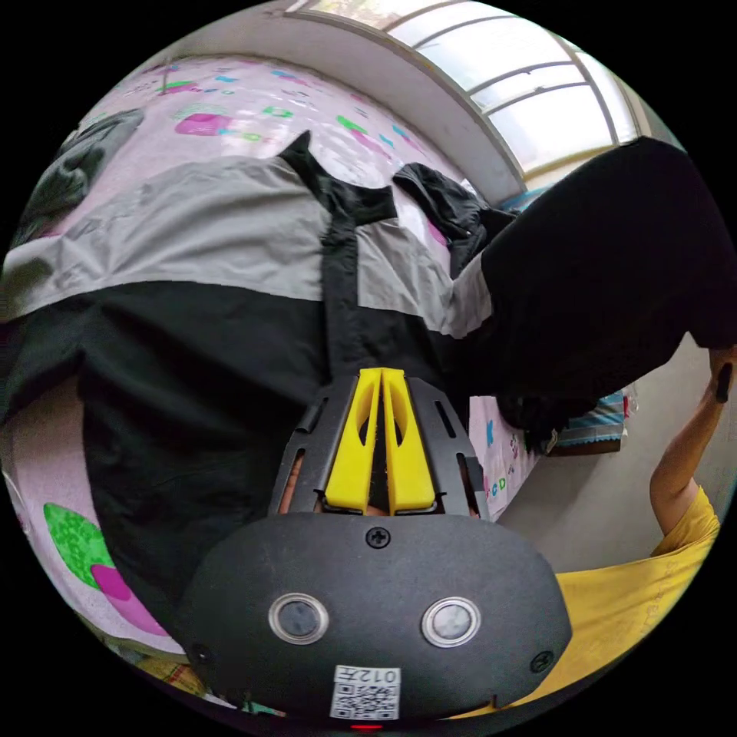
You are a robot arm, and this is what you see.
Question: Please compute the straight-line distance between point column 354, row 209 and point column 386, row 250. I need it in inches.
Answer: 4.0 in

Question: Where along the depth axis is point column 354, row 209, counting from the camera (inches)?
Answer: 13.0 in

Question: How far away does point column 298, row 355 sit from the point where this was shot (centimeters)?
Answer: 23.1 cm

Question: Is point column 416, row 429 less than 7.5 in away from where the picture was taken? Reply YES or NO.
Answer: YES

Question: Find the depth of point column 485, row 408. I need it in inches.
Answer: 21.9 in

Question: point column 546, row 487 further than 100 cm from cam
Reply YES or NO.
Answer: YES

